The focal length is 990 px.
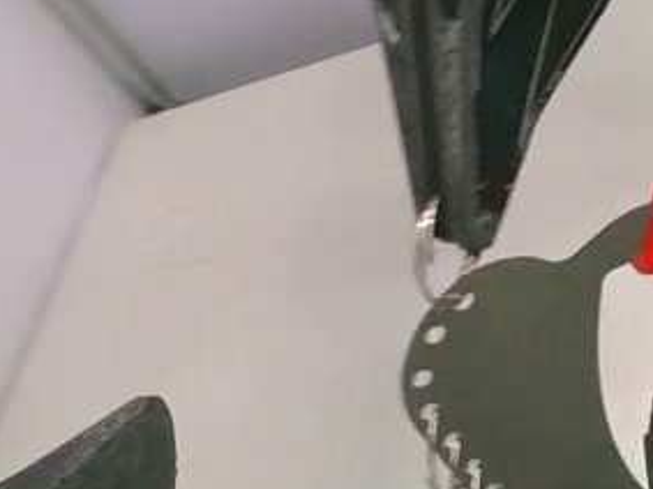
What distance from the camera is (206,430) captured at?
73.5 cm

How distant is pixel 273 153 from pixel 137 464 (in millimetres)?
788

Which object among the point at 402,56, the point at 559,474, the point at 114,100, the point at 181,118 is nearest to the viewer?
the point at 402,56

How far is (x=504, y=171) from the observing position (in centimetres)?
17.7

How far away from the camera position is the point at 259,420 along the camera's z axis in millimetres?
711

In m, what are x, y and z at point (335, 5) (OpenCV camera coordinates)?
(0.012, -0.234, 0.992)

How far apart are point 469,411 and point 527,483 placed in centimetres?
2.4

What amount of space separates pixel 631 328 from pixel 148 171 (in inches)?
22.18

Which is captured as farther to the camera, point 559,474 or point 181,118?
point 181,118

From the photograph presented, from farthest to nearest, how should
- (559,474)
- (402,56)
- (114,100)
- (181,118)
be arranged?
(114,100)
(181,118)
(559,474)
(402,56)

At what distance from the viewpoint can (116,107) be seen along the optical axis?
110.2cm

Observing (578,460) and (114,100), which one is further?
(114,100)

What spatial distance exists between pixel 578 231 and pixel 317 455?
23.2 centimetres

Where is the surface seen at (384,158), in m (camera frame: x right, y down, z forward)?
(0.050, -0.070, 0.821)

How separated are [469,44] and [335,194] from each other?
0.661m

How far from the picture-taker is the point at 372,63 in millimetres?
912

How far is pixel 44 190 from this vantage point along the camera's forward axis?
39.20 inches

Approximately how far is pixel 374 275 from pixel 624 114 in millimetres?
216

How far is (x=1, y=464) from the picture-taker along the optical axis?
2.855 ft

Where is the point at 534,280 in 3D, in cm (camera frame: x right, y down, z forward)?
(4.1, 0.7, 19.0)

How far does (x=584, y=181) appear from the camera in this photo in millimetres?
684

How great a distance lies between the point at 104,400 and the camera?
82.0cm

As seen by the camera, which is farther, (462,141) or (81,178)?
(81,178)
